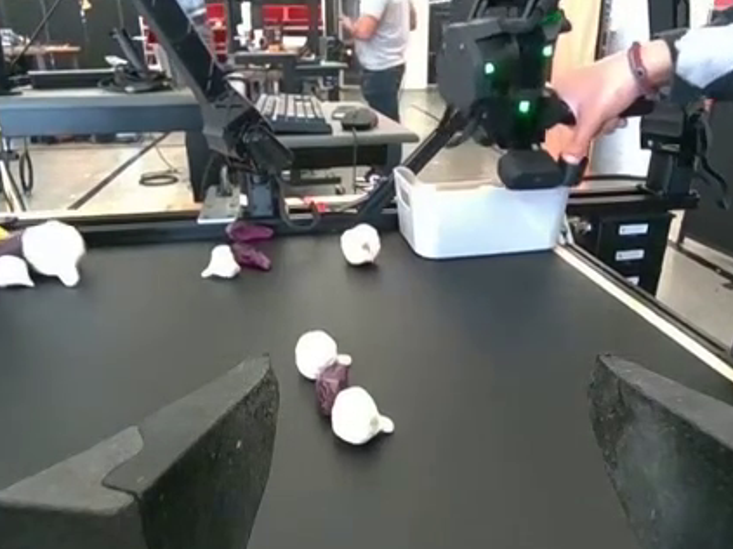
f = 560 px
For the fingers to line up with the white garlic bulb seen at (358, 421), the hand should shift 27 mm to the left.
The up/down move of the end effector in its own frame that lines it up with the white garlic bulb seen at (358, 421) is 145 mm down.
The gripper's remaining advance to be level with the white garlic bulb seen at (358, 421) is 200 mm.
